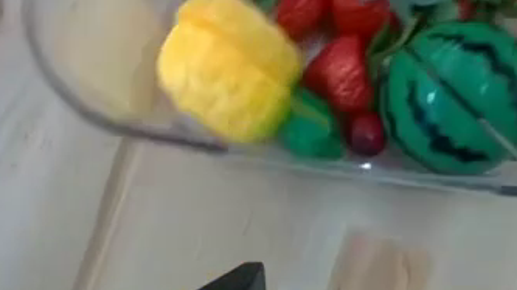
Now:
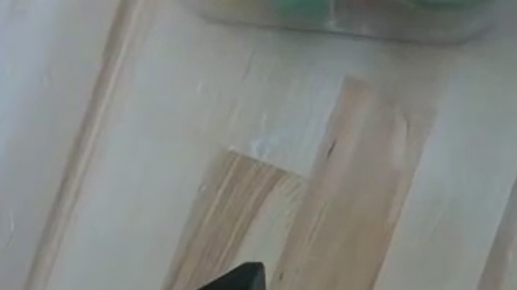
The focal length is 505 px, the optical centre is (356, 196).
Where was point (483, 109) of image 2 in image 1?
[479, 254]
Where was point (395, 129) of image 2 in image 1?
[396, 278]
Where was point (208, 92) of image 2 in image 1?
[209, 247]
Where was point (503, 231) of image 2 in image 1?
out of view
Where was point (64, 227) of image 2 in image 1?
out of view
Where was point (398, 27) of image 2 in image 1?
[396, 177]
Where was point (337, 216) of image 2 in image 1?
out of view
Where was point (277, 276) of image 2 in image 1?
out of view
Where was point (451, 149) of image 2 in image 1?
out of view
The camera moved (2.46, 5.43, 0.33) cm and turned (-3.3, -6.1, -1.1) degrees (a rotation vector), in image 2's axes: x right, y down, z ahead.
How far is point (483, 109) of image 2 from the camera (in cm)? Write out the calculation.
Same point in image 1: (479, 254)
Lens distortion: small
With the camera's turn undone = (479, 254) rotated by (3.3, 6.1, 1.1) degrees = (536, 229)
Parallax in y = 229 - 109 = 120 px
Pixels from centre = 229 - 196 = 33 px
Depth = (focal length * move down - pixels from centre * move ahead) / parallax = (505 * 5.43 - 33 * 0.33) / 120 = (2742.15 - 10.89) / 120 = 2731.26 / 120 = 22.8 cm
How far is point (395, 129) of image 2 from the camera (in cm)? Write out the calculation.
Same point in image 1: (396, 278)
Lens distortion: small
With the camera's turn undone = (396, 278) rotated by (3.3, 6.1, 1.1) degrees = (449, 251)
Parallax in y = 251 - 129 = 122 px
Pixels from centre = 251 - 196 = 55 px
Depth = (focal length * move down - pixels from centre * move ahead) / parallax = (505 * 5.43 - 55 * 0.33) / 122 = (2742.15 - 18.15) / 122 = 2724 / 122 = 22.3 cm
